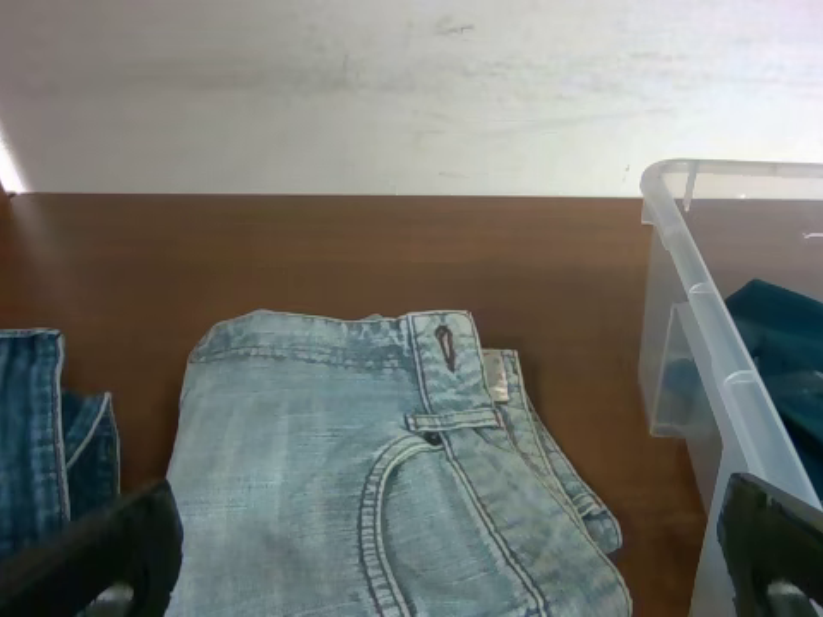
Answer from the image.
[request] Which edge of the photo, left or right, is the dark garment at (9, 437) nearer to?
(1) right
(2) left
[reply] (2) left
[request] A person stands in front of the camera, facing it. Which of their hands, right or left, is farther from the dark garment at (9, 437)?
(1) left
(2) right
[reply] (1) left
